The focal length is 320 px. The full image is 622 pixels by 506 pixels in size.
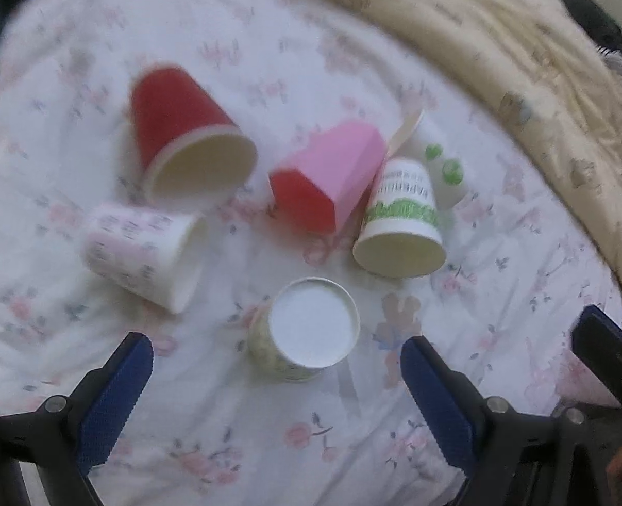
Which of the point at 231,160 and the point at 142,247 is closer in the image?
the point at 142,247

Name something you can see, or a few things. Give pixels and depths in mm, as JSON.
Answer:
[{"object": "green-grass cup", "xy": [403, 223], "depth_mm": 217}, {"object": "floral bedsheet", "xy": [222, 460], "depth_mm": 187}, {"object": "red cup", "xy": [186, 146], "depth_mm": 175}, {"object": "pink cup", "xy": [331, 177], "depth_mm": 221}, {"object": "floral white cup", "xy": [145, 254], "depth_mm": 166}, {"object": "small leaf-patterned cup", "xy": [305, 331], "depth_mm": 177}]

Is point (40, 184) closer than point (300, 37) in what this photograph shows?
Yes

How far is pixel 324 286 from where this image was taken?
0.620ft

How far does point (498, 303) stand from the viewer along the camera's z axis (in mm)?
286

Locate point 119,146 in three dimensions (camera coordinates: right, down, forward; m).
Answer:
(-0.174, -0.099, 0.242)

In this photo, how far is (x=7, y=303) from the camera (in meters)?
0.166

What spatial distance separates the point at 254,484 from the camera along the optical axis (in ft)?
0.602

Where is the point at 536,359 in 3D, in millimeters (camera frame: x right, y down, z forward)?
(247, 113, 266)

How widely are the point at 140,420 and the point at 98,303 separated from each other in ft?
0.309

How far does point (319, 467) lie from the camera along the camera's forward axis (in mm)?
199

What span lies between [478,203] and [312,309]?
0.249 m

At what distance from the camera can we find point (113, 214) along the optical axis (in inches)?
6.84

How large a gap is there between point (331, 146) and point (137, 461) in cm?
28.3

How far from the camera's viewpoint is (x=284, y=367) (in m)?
0.190

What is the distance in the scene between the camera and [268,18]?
0.350 meters

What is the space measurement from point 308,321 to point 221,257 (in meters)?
0.100

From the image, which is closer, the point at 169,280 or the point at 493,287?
the point at 169,280
